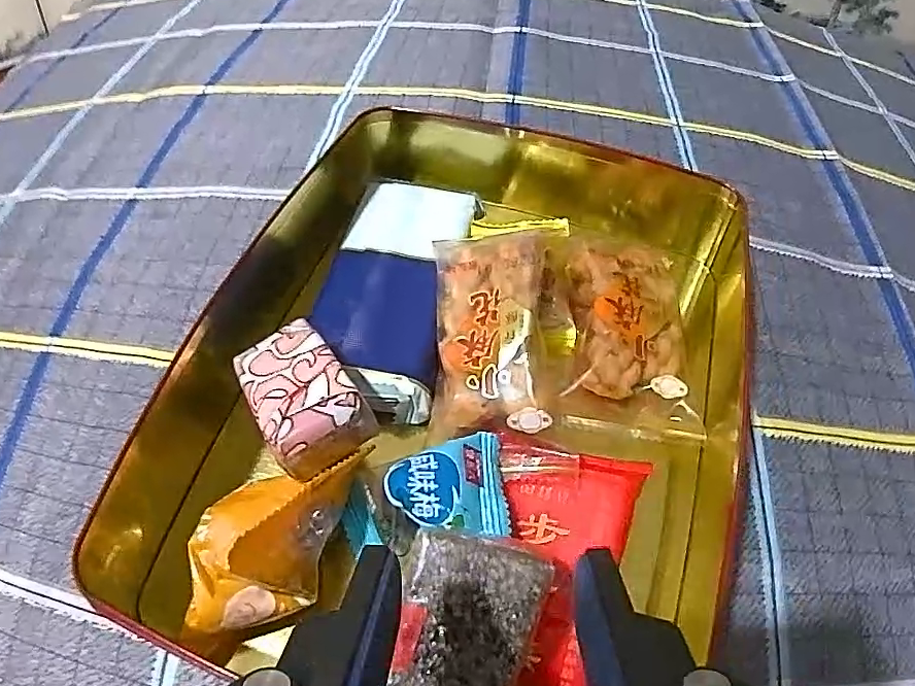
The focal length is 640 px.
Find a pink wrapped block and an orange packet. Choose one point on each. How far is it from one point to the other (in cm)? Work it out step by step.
Pink wrapped block: at (299, 411), depth ≈ 18.5 cm
Orange packet: at (258, 560), depth ≈ 17.1 cm
Offset across the image ≈ 4.4 cm
Depth offset = 18.5 − 17.1 = 1.4 cm
Total distance = √(offset across the image² + depth offset²) = √(4.4² + 1.4²) = 4.6 cm
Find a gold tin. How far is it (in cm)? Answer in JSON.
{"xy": [737, 323], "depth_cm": 21.5}
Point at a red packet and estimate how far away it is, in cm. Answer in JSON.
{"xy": [577, 519], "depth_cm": 20.2}
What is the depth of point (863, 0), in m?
0.864
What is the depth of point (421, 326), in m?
0.237
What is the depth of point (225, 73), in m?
0.376
